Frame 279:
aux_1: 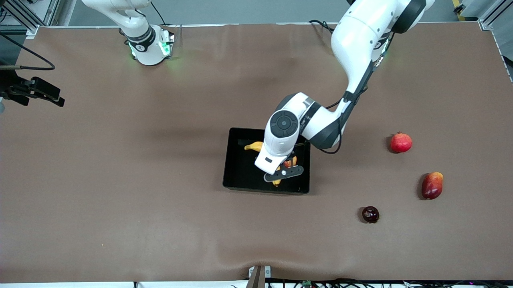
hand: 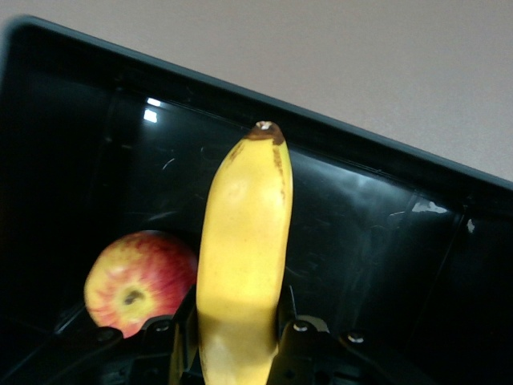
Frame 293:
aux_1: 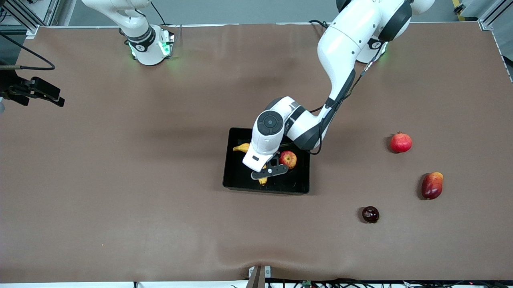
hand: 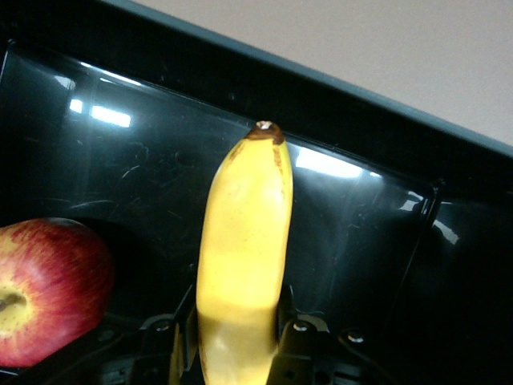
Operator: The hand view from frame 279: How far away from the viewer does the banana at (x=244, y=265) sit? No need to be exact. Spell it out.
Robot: one hundred twenty-eight millimetres
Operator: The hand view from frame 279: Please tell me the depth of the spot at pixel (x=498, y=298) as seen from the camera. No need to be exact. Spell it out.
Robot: two hundred eleven millimetres
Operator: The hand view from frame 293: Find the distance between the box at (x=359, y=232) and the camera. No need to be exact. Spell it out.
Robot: two hundred twenty-two millimetres
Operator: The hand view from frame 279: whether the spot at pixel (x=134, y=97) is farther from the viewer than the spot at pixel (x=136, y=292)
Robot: yep
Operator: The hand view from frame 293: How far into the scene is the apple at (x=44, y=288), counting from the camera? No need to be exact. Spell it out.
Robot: one hundred forty-two millimetres
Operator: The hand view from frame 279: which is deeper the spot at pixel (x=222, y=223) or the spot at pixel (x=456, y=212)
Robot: the spot at pixel (x=456, y=212)
